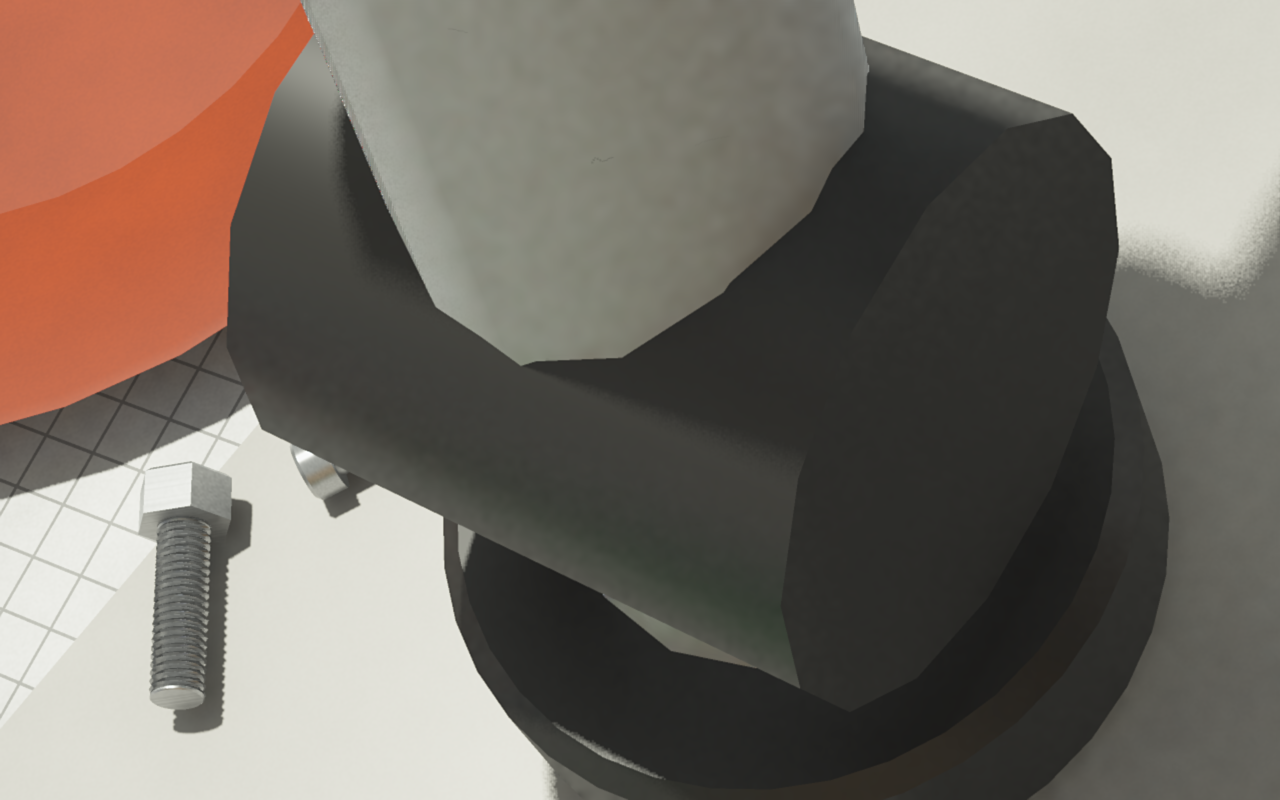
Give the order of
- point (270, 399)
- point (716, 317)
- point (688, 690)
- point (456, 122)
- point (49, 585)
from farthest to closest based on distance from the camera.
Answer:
point (49, 585) > point (688, 690) > point (270, 399) > point (716, 317) > point (456, 122)

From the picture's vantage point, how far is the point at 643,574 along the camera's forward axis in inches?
17.93

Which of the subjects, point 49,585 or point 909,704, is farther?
point 49,585

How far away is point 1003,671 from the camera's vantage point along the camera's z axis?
1.672ft

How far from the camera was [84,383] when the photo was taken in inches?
23.82

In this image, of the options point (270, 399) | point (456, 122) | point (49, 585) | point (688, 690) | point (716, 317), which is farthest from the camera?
point (49, 585)

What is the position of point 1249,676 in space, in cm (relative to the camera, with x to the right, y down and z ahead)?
(9.8, 4.5, 53.5)

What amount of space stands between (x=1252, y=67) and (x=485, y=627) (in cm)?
17.1

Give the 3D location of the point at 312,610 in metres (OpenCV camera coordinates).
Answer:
(-0.058, 0.037, 0.591)

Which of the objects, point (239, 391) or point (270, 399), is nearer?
point (270, 399)

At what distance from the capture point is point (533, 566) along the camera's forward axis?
1.777ft

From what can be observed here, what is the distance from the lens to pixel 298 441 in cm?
49.2

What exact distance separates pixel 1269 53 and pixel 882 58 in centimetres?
14.6

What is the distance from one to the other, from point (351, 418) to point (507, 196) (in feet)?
0.23

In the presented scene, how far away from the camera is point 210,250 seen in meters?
0.62

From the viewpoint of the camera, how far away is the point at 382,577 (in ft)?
1.94

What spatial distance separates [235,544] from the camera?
602 mm

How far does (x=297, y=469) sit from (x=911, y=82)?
0.19 meters

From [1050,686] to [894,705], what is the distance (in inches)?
0.95

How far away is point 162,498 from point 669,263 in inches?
7.51

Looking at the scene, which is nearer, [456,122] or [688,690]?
[456,122]

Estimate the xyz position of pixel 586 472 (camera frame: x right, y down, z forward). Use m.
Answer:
(-0.007, 0.010, 0.449)

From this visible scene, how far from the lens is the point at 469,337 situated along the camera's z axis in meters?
0.45
